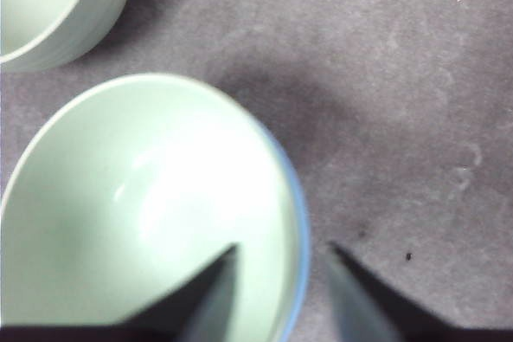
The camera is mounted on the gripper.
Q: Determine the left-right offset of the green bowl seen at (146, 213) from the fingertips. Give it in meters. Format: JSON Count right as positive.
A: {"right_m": -0.08}
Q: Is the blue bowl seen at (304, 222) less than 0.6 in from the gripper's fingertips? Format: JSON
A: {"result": false}
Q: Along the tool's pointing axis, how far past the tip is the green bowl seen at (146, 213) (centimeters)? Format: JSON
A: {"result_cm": 8}
